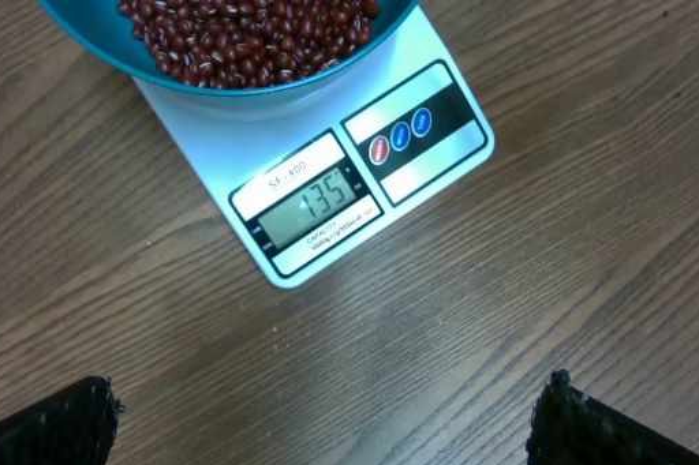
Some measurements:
What are the camera-frame x, y, z coordinates of the display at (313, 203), in centimeters? The axes are x right, y down, z forward.

[-1.1, -2.4, 24.7]

